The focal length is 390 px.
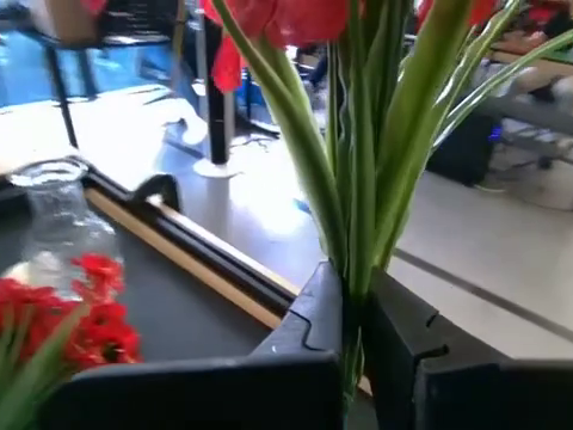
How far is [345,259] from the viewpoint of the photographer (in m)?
0.10

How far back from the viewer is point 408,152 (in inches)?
3.64

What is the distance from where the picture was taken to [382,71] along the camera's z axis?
0.285 feet

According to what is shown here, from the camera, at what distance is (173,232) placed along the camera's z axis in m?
0.48

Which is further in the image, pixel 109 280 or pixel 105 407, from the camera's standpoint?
pixel 109 280

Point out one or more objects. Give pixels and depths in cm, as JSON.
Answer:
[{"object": "stems", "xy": [355, 179], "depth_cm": 9.2}]

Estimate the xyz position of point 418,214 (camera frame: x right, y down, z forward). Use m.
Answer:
(0.803, -0.004, 2.291)

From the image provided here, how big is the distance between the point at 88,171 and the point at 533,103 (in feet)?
9.62

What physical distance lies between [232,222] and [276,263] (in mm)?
396

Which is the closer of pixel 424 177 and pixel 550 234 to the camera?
pixel 550 234

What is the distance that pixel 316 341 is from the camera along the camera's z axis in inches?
2.50

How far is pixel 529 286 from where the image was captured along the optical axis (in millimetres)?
1766

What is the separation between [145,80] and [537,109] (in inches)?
120.26

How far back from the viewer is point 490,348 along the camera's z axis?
0.06 m

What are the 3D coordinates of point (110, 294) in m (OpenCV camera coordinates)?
(-0.147, 0.067, 0.344)

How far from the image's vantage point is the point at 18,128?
2710mm

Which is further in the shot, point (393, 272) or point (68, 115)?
point (68, 115)

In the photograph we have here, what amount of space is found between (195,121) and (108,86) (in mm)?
897
